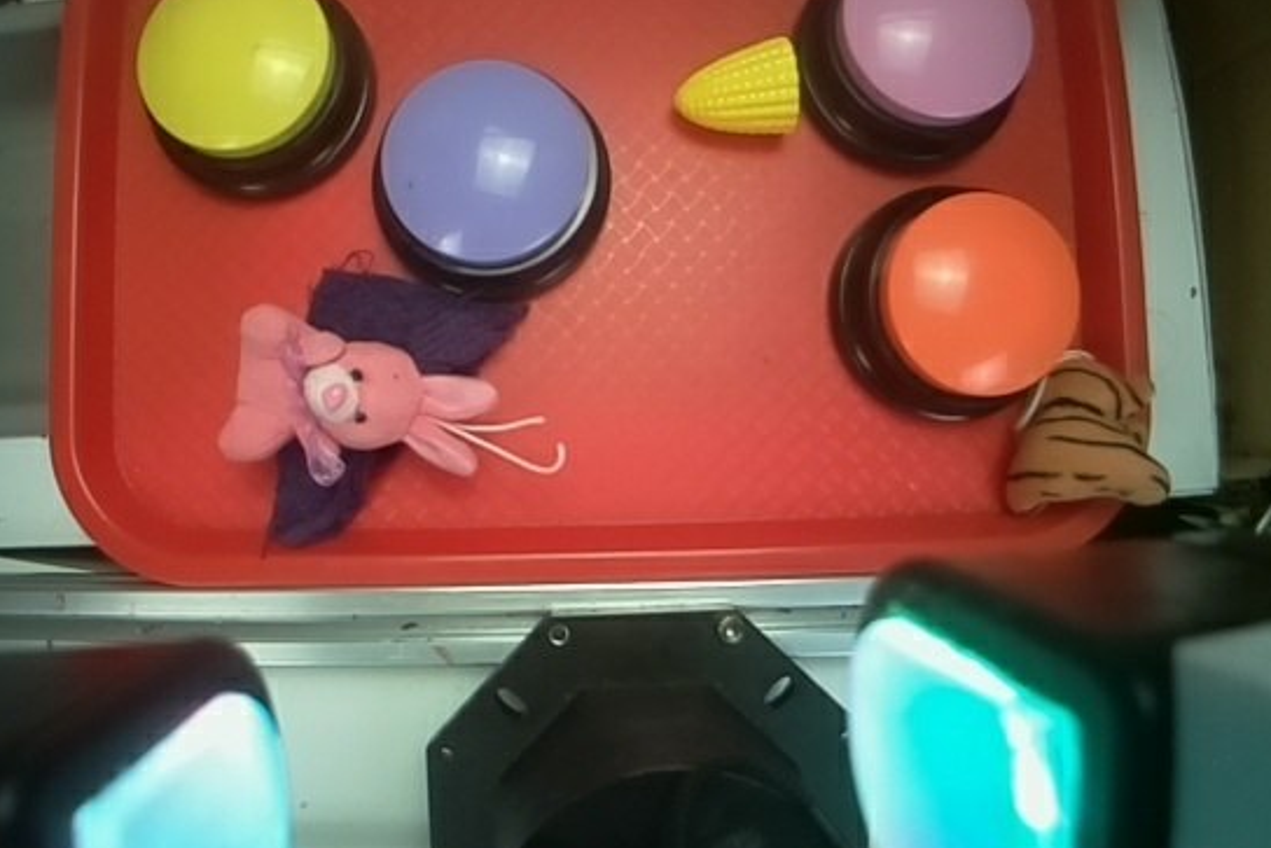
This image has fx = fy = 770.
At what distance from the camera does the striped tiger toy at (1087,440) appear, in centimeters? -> 26.8 centimeters
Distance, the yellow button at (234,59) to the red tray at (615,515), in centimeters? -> 21.0 centimeters
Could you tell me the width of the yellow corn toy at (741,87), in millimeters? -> 28 millimeters
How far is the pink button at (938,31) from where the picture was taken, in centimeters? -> 26.2 centimeters
